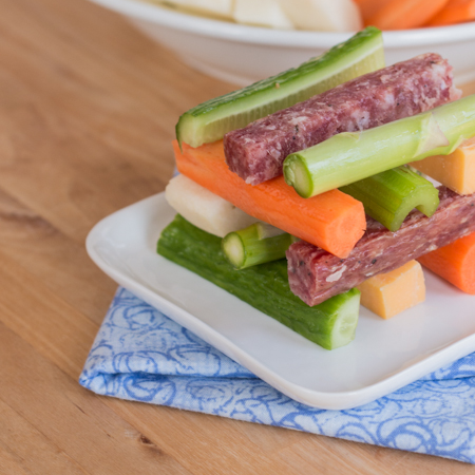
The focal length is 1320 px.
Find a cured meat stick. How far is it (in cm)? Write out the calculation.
Location: (340, 114)
Endpoints: (226, 160), (450, 70)
Span in the image = √((450 - 226)² + (160 - 70)²) = 241 px
Real span ≈ 8.3 cm
Depth = focal length · real span / span in the image = 1320 · 8.3 / 241 = 45.5 cm
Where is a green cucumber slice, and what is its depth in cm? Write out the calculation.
Location: (283, 89)
Endpoints: (177, 135), (382, 44)
Span in the image = √((382 - 177)² + (135 - 44)²) = 224 px
Real span ≈ 8.1 cm
Depth = focal length · real span / span in the image = 1320 · 8.1 / 224 = 47.7 cm
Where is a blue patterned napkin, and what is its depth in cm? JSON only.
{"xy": [384, 420], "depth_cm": 44.0}
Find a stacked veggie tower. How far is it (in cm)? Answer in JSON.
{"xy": [341, 189], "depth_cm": 45.6}
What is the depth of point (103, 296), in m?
0.522
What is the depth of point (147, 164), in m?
0.616
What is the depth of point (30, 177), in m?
0.609
